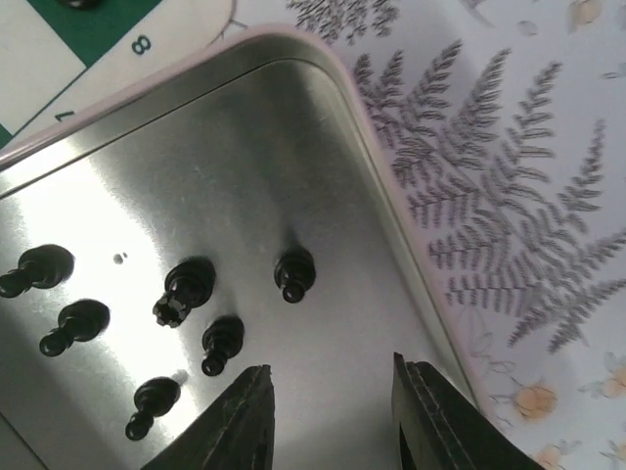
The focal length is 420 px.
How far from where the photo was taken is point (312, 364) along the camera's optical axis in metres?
0.175

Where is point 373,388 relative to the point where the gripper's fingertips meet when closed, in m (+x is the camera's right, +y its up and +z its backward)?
(0.019, -0.031, -0.084)

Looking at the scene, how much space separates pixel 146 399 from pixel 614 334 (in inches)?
7.85

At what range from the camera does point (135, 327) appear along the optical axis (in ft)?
0.554

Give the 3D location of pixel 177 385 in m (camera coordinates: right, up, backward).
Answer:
(-0.056, -0.062, -0.176)

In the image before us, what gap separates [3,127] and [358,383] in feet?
0.545

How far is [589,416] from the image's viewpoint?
18.7 cm

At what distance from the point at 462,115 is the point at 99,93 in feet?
0.428

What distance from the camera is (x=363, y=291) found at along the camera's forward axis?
0.167 meters

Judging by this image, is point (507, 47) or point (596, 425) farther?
point (596, 425)

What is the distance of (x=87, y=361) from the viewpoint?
0.172m

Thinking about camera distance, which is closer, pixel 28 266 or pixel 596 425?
pixel 28 266

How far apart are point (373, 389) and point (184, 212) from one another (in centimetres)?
10.6

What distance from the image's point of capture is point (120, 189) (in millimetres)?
157

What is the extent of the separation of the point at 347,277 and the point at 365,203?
3.0cm

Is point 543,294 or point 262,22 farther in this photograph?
point 543,294

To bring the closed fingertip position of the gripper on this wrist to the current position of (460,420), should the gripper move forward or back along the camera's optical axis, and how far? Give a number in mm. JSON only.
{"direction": "back", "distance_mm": 31}

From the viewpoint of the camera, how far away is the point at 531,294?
171mm

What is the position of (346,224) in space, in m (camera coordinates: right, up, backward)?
(0.013, 0.004, -0.159)

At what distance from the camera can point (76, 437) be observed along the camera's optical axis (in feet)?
0.596

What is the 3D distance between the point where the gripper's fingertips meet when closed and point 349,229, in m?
0.075

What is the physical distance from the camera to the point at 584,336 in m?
0.176

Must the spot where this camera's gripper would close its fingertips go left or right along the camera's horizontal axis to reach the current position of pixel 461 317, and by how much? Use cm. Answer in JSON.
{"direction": "right", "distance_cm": 5.6}

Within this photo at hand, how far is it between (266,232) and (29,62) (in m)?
0.099

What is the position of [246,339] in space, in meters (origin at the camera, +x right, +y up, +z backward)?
(-0.027, -0.042, -0.172)
